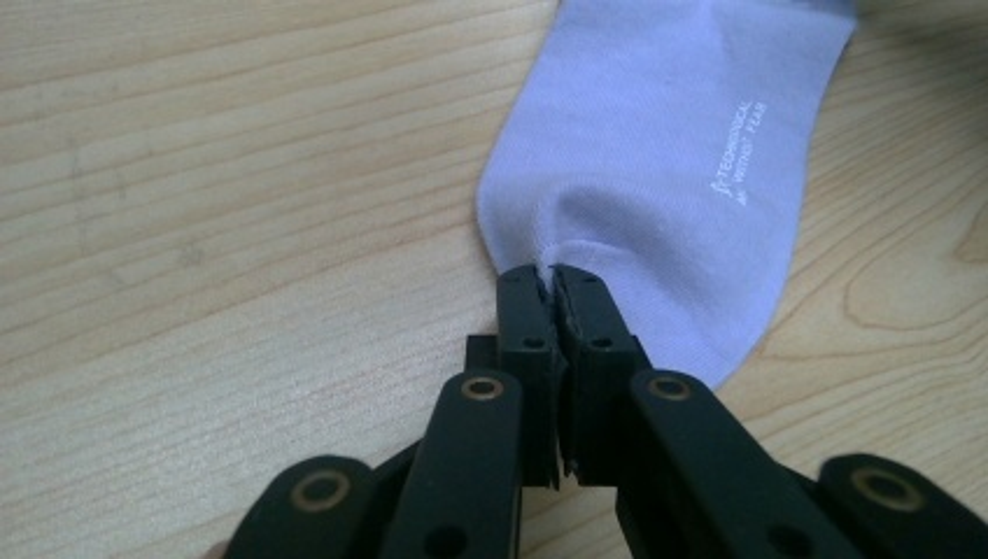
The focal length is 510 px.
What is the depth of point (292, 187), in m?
0.123
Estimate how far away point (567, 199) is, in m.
0.109
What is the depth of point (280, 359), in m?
0.107
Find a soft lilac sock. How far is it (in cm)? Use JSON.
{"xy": [644, 180], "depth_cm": 11.6}
